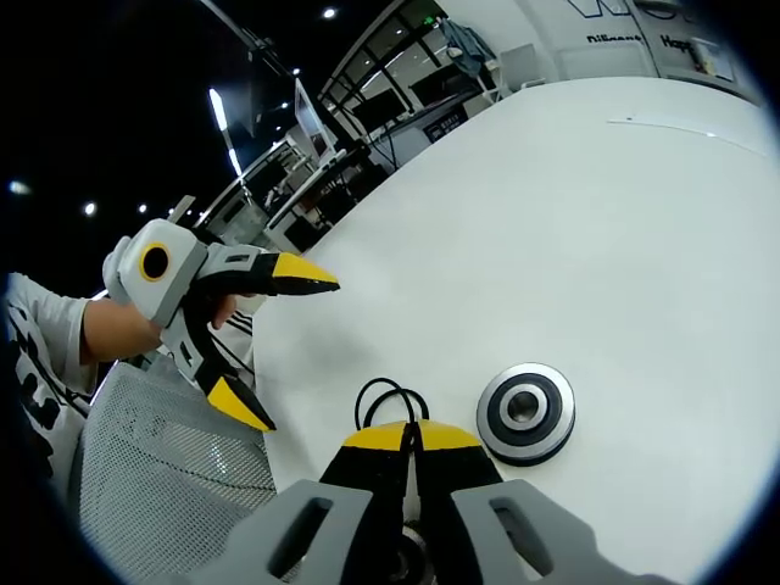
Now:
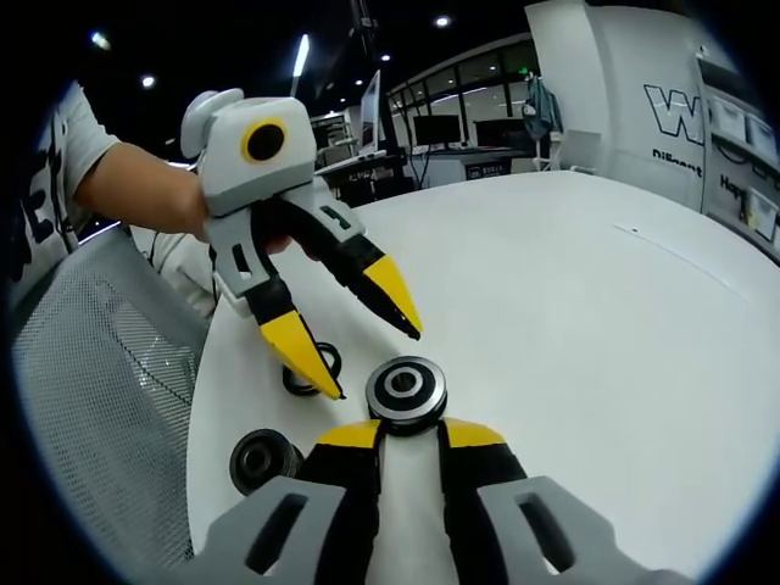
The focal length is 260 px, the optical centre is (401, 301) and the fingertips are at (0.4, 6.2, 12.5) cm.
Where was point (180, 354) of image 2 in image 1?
[244, 440]
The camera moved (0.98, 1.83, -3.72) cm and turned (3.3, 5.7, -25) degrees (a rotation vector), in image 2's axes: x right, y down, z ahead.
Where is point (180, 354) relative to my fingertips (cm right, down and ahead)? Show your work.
Match in image 1: (244, 440)
Lens distortion: too large to triangulate
Depth: about 19.7 cm
Right of the camera: about -23.4 cm
Down from the camera: about 5.6 cm
Offset = (right, down, depth) - fingertips = (-23.4, 5.6, 19.7) - (0.4, 6.2, 12.5) = (-23.8, -0.6, 7.2) cm
Would the fingertips close on that exact spot? no
